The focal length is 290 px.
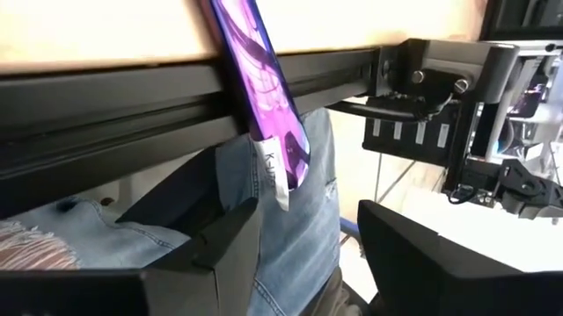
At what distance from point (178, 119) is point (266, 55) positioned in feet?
0.105

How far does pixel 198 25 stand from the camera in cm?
6.8

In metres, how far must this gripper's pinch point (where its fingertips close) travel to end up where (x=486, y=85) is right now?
0.102

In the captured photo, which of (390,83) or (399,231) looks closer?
(399,231)

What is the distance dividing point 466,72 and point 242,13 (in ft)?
0.379

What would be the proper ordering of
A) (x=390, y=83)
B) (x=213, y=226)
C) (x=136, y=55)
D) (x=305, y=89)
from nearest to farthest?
(x=136, y=55) → (x=213, y=226) → (x=305, y=89) → (x=390, y=83)

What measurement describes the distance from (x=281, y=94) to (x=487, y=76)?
0.103 metres

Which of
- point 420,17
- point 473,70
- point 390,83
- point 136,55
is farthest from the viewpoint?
point 420,17

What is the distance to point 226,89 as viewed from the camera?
0.264 feet

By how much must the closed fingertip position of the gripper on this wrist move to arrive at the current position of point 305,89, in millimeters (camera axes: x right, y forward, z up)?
(-2, 1, 47)

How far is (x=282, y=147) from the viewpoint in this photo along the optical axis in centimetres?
9.9

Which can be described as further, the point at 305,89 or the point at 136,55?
the point at 305,89

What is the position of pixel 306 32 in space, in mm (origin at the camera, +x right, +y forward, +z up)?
(8, 101, 46)

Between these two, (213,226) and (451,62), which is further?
(451,62)

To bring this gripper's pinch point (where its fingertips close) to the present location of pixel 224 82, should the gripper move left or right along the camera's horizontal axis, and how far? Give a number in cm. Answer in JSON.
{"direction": "left", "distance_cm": 2.6}

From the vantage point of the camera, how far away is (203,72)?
0.237 feet

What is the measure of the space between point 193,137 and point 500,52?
139 mm

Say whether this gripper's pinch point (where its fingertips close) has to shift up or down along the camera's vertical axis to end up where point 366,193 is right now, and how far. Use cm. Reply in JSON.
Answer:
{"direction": "down", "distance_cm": 24.8}

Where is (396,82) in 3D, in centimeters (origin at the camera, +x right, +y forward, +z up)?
(6.3, 16.0, 4.4)

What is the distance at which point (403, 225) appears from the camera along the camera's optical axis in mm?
81

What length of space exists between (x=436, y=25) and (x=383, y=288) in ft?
0.745

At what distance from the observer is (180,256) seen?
63 mm

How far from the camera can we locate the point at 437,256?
0.063 meters

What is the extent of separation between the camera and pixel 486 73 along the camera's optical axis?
0.130 metres

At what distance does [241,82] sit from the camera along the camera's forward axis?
0.080 meters

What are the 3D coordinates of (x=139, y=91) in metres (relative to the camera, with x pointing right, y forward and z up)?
(-0.031, 0.061, 0.015)

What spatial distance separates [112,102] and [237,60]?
33mm
